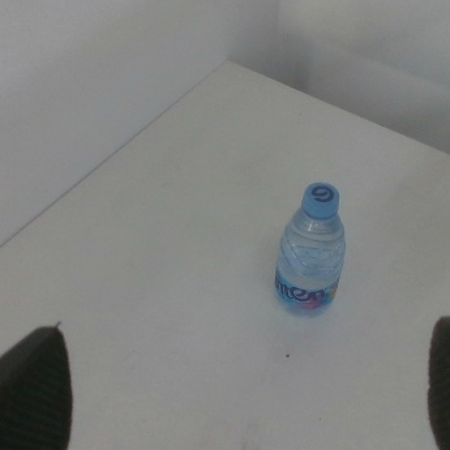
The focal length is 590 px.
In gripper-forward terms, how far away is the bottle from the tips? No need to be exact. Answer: 39 cm
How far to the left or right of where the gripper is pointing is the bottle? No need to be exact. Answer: right 7 cm
